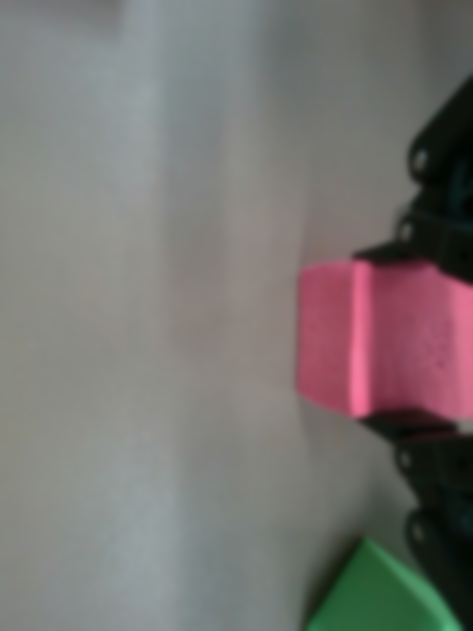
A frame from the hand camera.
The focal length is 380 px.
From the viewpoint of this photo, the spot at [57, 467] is 17.2 cm away.
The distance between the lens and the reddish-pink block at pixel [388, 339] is 14.4 cm.
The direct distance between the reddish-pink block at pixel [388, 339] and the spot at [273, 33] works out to 16.8 cm.
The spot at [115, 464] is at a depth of 17.7 cm.
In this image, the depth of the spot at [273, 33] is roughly 19.6 cm.
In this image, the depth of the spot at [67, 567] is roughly 17.2 cm.
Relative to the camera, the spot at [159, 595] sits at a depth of 17.9 cm.
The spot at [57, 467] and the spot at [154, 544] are 5.8 cm apart.
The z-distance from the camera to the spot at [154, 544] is 17.9 cm.
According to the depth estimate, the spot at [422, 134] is 10.6 cm from the camera.
